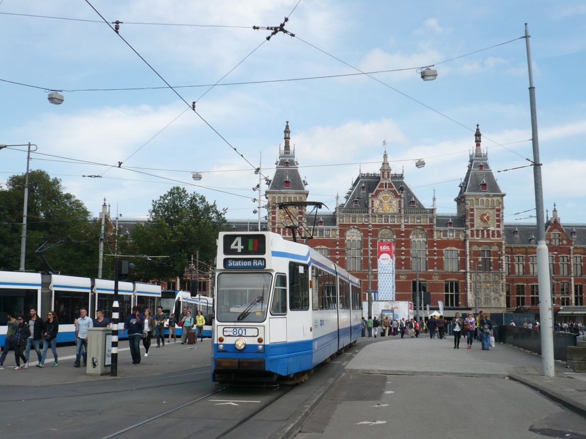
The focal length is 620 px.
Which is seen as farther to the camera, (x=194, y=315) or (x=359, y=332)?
(x=194, y=315)

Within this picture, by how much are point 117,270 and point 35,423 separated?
6359 millimetres

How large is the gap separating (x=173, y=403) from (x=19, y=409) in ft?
7.83

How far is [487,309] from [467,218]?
439 inches

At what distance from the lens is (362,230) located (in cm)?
7456

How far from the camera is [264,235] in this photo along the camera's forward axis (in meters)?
11.6

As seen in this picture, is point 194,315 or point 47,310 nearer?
point 47,310

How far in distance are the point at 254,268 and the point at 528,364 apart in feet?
34.9

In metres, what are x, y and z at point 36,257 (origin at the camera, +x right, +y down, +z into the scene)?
(-19.55, 2.92, 47.50)

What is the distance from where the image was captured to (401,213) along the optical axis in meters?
74.8

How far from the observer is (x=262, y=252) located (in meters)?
11.6

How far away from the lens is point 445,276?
75.1 metres

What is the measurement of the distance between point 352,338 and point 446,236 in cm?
5490

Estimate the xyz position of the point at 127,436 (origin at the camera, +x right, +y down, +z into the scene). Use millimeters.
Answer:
(-2035, 2678, 7676)

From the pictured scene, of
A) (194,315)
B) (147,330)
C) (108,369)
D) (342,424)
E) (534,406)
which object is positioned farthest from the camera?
(194,315)

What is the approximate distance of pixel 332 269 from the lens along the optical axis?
54.6 feet

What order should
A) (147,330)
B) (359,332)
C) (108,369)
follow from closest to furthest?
1. (108,369)
2. (147,330)
3. (359,332)

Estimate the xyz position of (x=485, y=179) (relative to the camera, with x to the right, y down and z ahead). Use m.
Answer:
(23.69, -4.91, 76.88)

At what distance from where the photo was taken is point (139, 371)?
15836 millimetres

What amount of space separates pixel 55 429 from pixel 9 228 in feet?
139

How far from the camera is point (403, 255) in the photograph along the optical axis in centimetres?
7431

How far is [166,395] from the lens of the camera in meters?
11.4

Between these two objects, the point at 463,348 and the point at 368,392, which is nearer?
the point at 368,392
